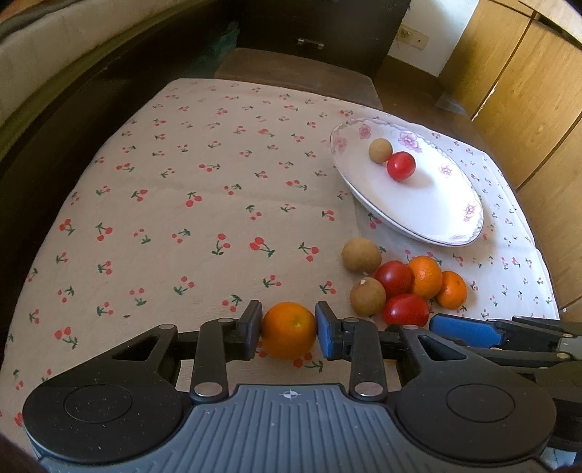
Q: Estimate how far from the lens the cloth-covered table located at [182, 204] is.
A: The depth is 20.3 centimeters.
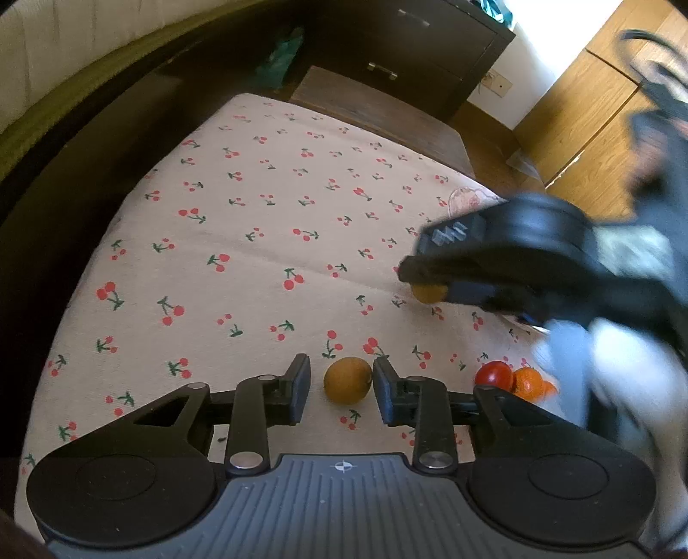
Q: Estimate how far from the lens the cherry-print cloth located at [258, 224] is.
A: The depth is 21.2 centimeters.
